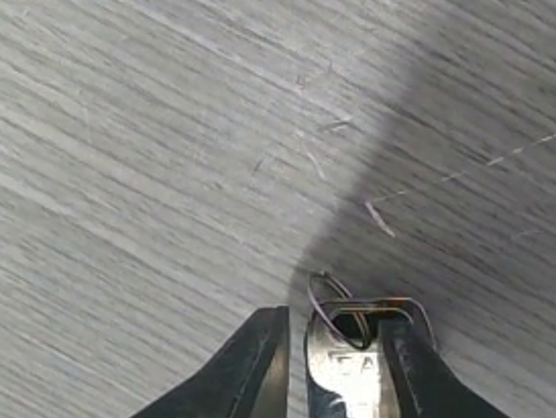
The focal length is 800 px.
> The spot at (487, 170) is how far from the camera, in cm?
14.0 cm
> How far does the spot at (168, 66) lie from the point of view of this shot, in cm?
15.0 cm
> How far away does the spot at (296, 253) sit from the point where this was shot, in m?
0.155 m
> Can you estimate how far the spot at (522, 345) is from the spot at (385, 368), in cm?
4.3 cm
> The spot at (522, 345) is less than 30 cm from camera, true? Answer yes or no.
yes
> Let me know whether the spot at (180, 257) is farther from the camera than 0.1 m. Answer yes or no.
yes
